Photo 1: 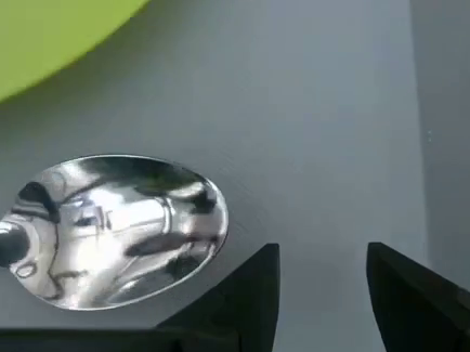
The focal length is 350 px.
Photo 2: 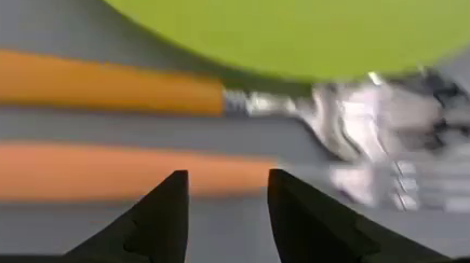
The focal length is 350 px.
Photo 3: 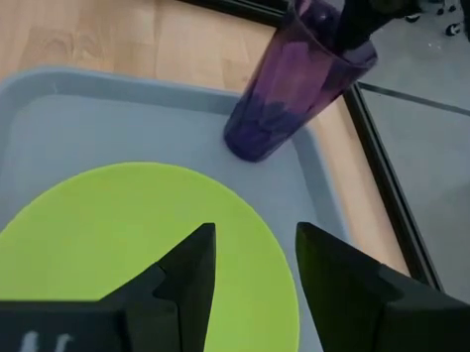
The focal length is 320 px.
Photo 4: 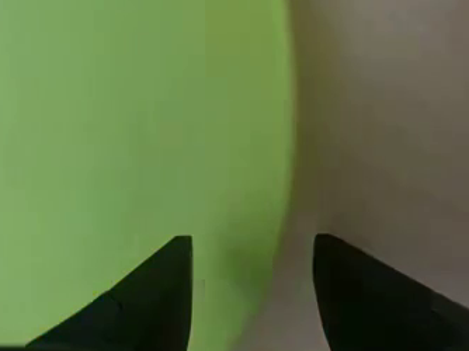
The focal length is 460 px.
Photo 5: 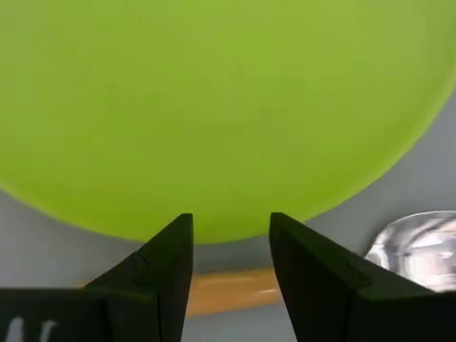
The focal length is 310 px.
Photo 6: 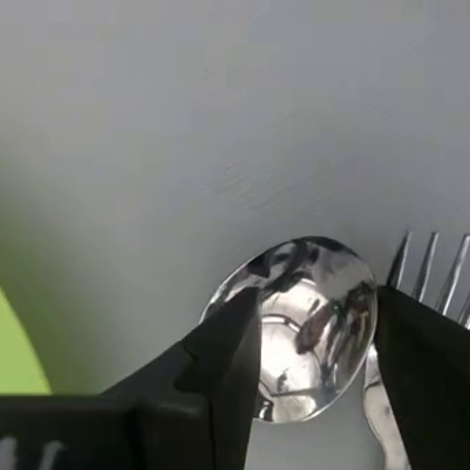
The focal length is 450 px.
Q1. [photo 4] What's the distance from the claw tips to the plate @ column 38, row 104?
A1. approximately 84 millimetres

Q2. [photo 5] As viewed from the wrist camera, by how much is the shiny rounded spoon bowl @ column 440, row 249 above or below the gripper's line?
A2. 24 millimetres down

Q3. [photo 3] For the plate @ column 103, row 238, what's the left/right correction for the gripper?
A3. 111 millimetres left

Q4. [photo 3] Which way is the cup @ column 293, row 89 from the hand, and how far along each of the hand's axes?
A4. 48 millimetres right, 32 millimetres up, 190 millimetres forward

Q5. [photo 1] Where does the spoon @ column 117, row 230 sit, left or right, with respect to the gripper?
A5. left

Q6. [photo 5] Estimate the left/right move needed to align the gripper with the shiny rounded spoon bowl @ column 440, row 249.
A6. 96 millimetres right

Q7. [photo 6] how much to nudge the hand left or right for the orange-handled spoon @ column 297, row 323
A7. 4 millimetres left

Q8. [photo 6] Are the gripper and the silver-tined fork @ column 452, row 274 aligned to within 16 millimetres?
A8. no

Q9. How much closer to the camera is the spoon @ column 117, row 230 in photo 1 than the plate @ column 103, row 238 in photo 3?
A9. 168 millimetres

